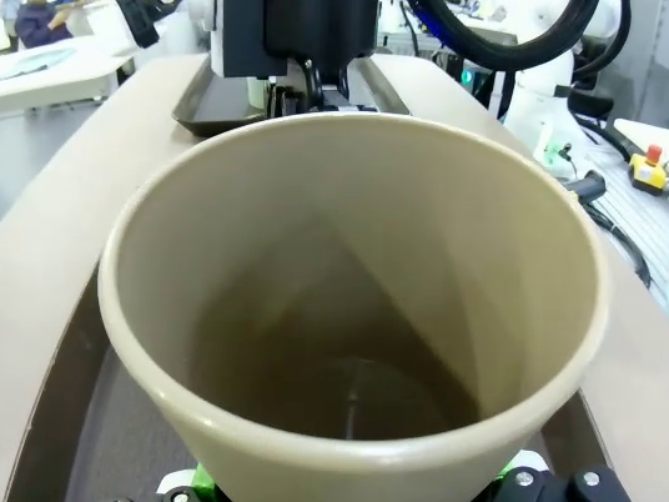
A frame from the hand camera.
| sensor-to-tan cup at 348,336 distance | 0.150m |
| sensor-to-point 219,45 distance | 0.211m |
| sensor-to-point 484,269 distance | 0.112m |
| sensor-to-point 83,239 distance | 0.342m |
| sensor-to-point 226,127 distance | 0.489m |
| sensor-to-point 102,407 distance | 0.217m |
